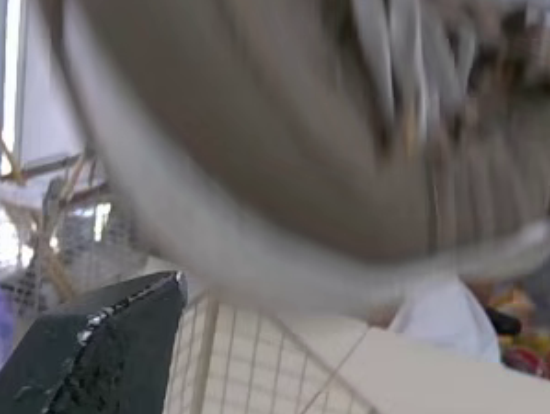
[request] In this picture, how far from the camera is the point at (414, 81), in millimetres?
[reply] About 200 millimetres.
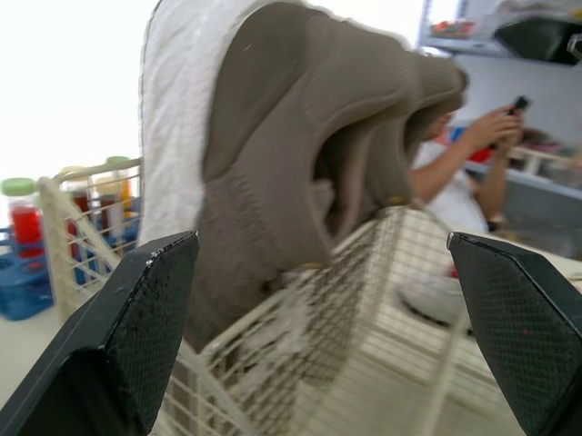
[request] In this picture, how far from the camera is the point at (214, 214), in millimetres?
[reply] About 150 millimetres.
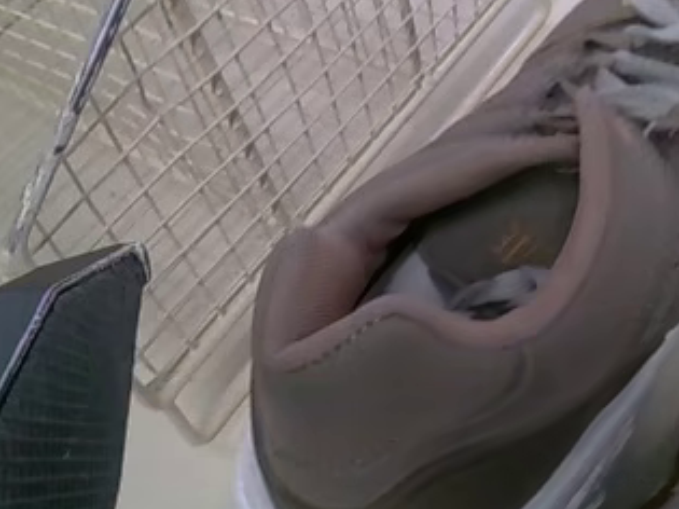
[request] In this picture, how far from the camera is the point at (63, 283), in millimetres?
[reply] About 82 millimetres.
